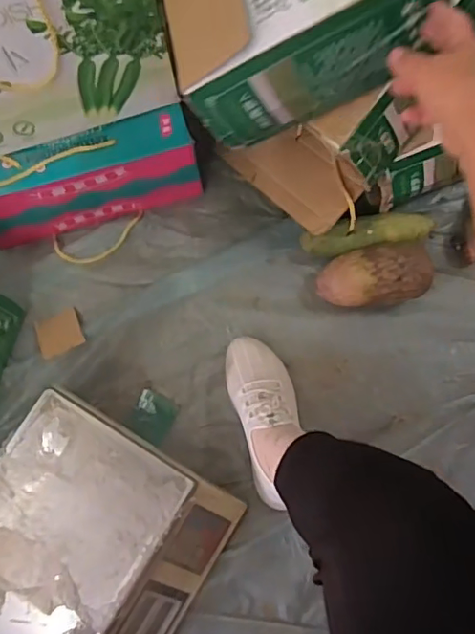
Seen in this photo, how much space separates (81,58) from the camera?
2.091 ft

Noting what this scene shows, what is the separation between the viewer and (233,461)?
778mm

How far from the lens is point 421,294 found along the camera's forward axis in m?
0.784

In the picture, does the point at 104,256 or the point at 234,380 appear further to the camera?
the point at 104,256

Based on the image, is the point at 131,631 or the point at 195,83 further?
the point at 131,631

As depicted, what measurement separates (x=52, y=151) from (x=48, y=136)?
0.020m

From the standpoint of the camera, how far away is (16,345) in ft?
2.692

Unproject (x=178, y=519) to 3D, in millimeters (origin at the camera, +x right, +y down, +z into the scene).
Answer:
(-73, 251, 659)

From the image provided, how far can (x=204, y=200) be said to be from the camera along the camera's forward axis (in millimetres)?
864

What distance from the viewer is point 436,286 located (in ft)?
2.686

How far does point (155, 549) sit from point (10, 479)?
202mm

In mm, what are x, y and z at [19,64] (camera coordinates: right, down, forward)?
(-248, -287, 618)

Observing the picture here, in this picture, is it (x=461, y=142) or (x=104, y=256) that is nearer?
(x=461, y=142)

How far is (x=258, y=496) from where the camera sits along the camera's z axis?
29.74 inches

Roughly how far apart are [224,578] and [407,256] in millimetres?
508

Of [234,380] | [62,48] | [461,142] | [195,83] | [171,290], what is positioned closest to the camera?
[461,142]

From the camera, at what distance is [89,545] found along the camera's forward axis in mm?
649

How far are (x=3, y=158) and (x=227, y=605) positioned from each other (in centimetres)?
67.7

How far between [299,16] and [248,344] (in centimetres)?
41.8

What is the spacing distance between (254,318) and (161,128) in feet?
0.996

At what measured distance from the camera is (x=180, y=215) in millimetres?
861

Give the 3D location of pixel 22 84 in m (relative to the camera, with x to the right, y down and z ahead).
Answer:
(-0.256, -0.277, 0.647)

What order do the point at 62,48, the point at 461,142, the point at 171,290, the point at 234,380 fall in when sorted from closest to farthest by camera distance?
the point at 461,142 < the point at 62,48 < the point at 234,380 < the point at 171,290
